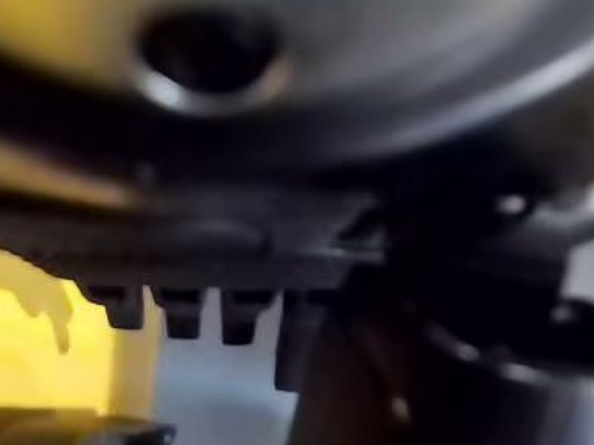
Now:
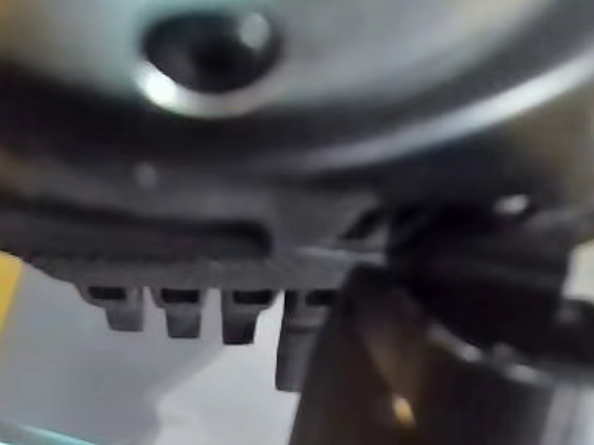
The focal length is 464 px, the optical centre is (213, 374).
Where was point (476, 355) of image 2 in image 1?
on the gripper
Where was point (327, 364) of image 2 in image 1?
on the gripper
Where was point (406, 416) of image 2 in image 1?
on the gripper
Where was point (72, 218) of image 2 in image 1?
on the gripper
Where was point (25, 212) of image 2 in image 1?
on the gripper
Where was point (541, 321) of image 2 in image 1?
on the gripper
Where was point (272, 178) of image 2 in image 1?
on the gripper
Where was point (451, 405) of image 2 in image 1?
on the gripper
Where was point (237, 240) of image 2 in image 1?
on the gripper
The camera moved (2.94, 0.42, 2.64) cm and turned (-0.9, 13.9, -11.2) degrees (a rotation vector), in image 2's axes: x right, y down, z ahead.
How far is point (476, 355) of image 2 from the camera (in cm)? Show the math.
In image 1: it moves with the camera, so can't triangulate
Depth ≈ 4.7 cm
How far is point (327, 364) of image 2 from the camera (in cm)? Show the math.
In image 1: it moves with the camera, so can't triangulate
Depth ≈ 6.1 cm
